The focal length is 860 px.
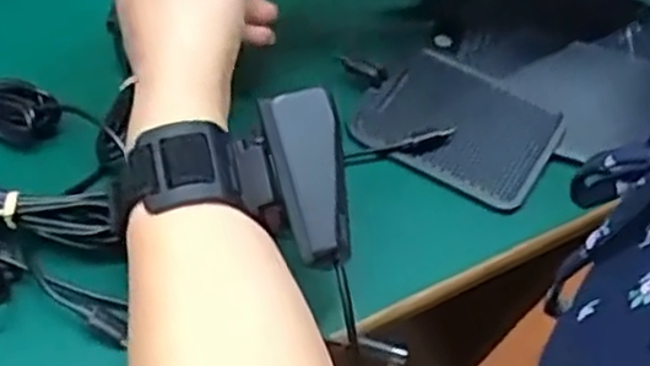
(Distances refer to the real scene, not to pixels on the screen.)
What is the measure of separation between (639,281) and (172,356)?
158 millimetres

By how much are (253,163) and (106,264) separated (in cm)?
8.6

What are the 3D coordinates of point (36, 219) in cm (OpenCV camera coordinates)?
(-12.4, 1.6, 36.5)

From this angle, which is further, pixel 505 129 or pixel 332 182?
pixel 505 129

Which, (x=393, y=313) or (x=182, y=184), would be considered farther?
(x=393, y=313)

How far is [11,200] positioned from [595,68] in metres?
0.314

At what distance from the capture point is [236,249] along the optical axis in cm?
31.5

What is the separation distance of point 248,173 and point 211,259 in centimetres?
4.4

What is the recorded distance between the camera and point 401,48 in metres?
0.505

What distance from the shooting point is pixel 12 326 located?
1.156 feet

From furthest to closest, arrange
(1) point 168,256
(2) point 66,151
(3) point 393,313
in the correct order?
(2) point 66,151, (3) point 393,313, (1) point 168,256

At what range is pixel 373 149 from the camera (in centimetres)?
43.5

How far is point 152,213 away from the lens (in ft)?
1.046

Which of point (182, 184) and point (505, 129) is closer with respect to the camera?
point (182, 184)

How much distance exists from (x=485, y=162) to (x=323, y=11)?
15.1 centimetres

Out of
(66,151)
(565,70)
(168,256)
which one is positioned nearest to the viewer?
(168,256)

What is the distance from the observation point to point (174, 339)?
30.1 centimetres

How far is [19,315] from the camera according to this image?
1.170 feet

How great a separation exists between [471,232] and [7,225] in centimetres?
23.1

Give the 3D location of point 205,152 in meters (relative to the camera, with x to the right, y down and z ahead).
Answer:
(-0.046, -0.011, 0.327)

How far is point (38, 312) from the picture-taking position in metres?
0.360

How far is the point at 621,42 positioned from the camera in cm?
49.1

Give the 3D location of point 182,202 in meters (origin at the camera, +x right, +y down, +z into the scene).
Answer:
(-0.053, 0.007, 0.317)
